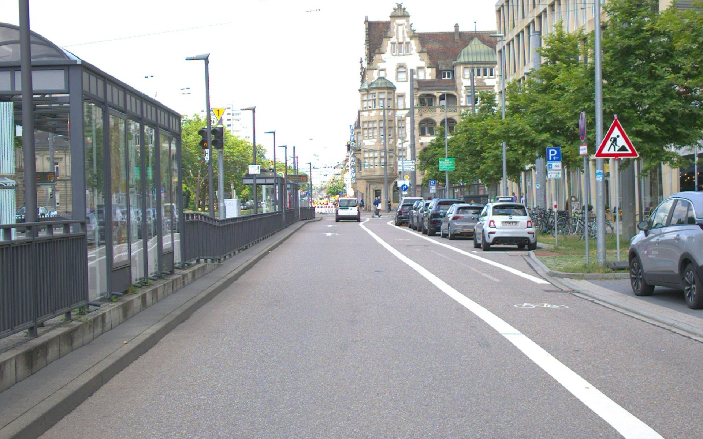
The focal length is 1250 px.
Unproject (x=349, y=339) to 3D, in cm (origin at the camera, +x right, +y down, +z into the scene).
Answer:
(0, 135, 1372)

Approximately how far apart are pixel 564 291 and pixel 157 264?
8.11 meters

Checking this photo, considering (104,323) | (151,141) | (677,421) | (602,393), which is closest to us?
(677,421)

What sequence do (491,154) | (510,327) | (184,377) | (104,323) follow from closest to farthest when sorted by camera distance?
1. (184,377)
2. (104,323)
3. (510,327)
4. (491,154)

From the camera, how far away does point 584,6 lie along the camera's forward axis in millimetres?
79586

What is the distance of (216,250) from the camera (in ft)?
80.6

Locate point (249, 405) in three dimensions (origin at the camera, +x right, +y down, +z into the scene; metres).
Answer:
(-0.73, 1.40, 9.29)

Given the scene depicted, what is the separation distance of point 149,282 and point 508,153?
1751 inches

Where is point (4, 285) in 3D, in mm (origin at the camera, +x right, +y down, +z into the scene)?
(-2584, 524, 9417)

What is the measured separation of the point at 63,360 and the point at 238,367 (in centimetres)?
166

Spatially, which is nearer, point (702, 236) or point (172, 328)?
point (172, 328)

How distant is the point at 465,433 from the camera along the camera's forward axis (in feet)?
27.3

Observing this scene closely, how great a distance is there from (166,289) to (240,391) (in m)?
6.62

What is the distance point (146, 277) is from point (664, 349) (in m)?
6.51

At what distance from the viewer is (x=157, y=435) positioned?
322 inches

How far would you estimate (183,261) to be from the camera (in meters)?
19.6

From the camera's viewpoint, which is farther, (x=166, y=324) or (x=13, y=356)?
(x=166, y=324)

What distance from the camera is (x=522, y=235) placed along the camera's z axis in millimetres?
38182

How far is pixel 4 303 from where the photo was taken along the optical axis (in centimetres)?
942

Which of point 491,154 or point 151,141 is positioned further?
point 491,154

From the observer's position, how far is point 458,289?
71.0 feet

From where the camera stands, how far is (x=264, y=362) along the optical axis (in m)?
11.8

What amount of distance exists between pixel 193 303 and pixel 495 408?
8.44m
